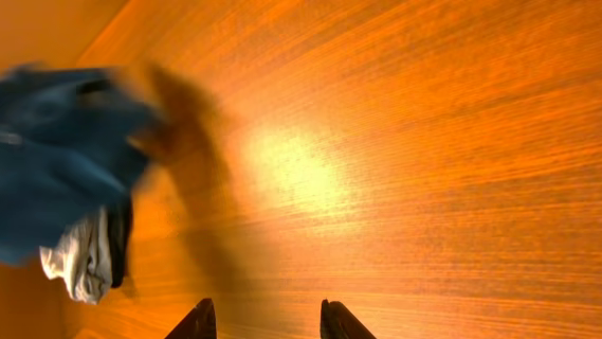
- Left or right of the gripper: the blue cloth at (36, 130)?
- With the gripper as reference, the blue cloth sits to the left.
